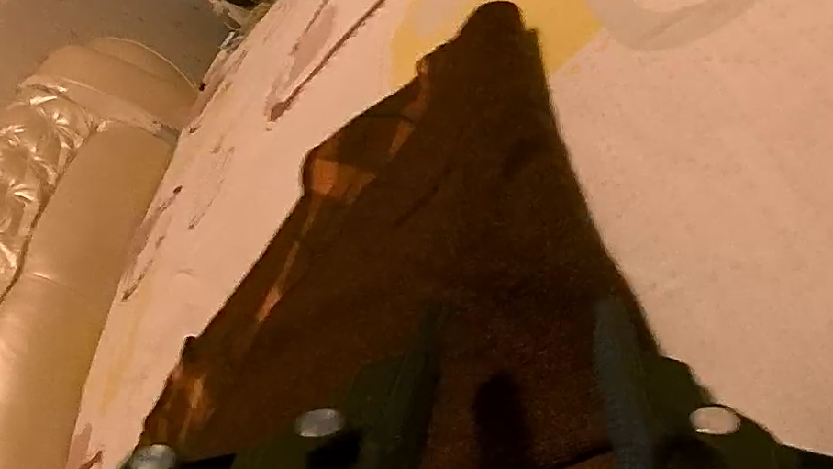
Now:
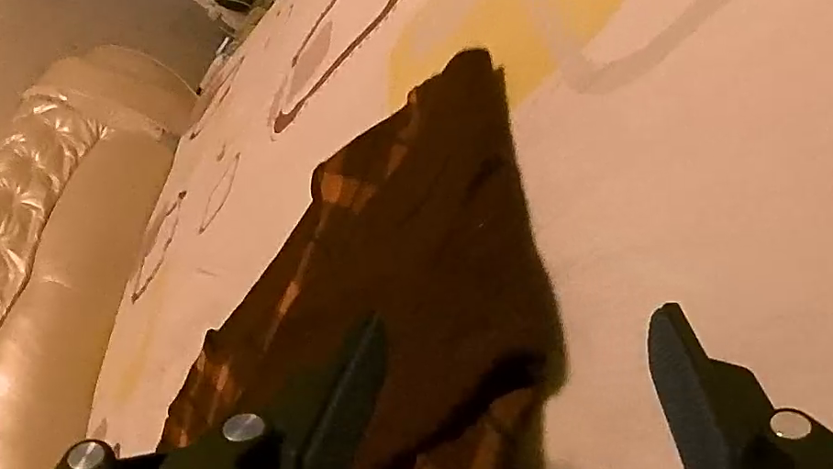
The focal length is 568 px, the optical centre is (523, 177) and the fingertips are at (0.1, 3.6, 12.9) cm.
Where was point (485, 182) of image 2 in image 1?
[522, 165]
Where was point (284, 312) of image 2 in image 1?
[263, 320]
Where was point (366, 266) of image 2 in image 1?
[357, 272]
